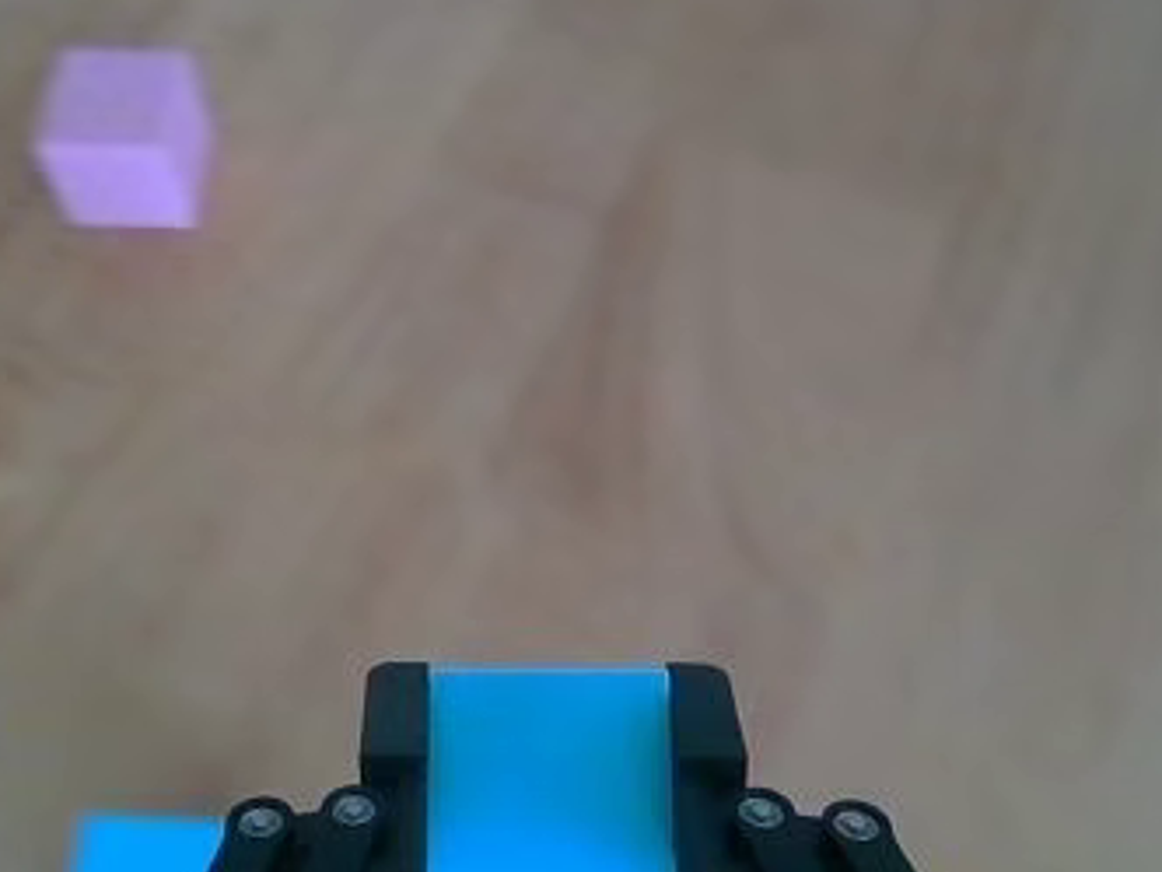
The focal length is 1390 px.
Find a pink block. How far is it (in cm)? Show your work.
Location: (124, 131)
Edges: (36, 138), (211, 138)
Size in the image = 211 - 36 = 175 px
True size ~ 4.2 cm
Depth = focal length * true size / size in the image = 1390 * 4.2 / 175 = 33.4 cm
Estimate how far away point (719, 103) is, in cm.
34.6
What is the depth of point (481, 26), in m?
0.365
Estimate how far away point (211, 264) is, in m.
0.328
